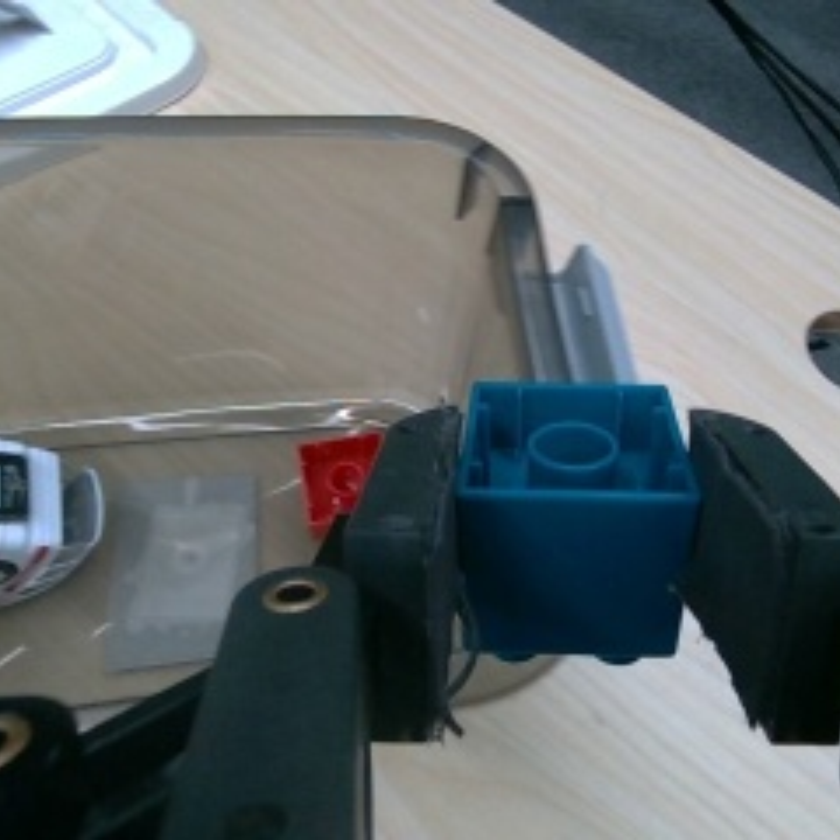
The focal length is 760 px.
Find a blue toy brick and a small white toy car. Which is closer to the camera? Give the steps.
Blue toy brick: at (575, 488), depth ≈ 9.5 cm
Small white toy car: at (19, 512), depth ≈ 22.8 cm
Depths: 9.5 < 22.8
Closer: blue toy brick
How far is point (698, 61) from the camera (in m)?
1.524
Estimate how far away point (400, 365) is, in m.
0.307
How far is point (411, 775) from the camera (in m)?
0.254
